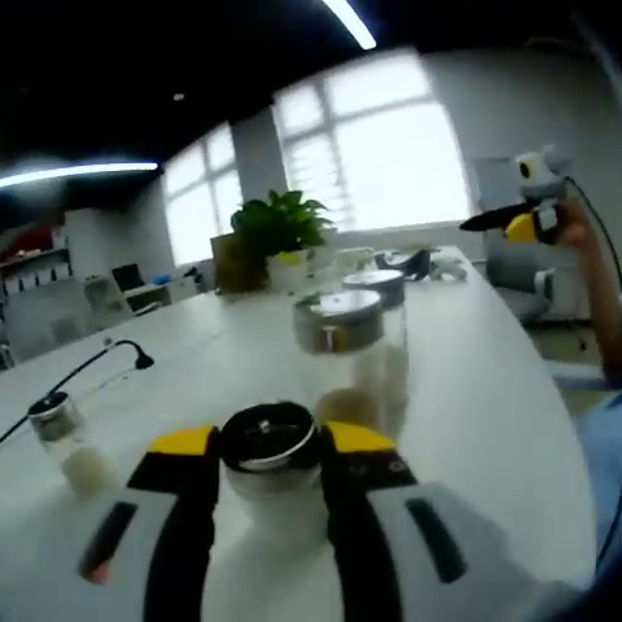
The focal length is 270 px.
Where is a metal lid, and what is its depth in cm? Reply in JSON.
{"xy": [334, 323], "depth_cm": 14.2}
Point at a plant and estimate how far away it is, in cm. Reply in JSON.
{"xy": [283, 223], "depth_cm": 94.1}
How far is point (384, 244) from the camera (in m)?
2.229
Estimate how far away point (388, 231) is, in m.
2.171
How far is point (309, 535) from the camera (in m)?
0.118
